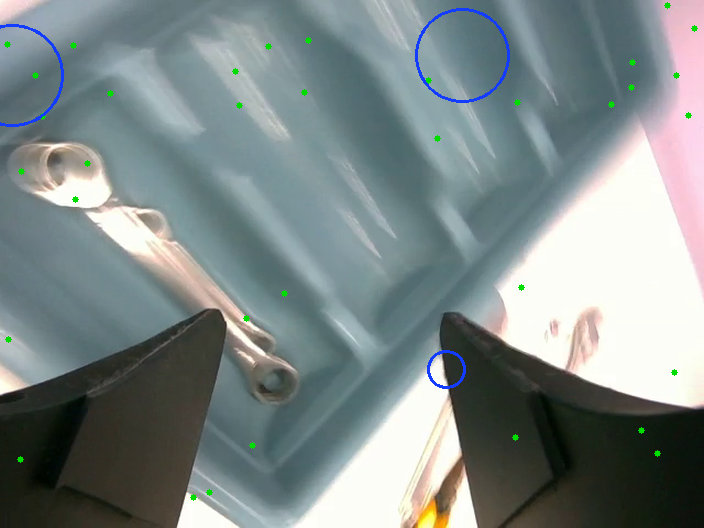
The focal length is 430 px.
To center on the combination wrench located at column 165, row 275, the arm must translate left.
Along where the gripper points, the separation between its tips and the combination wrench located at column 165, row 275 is 101 millimetres.
